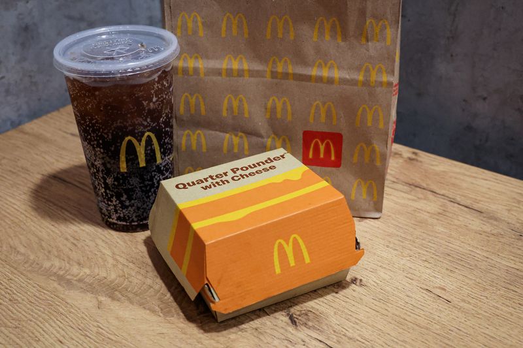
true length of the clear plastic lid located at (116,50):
3.8 inches
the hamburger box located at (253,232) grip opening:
4.3 inches
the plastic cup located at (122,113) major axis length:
6.2 inches
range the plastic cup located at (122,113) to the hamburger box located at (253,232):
5.4 inches
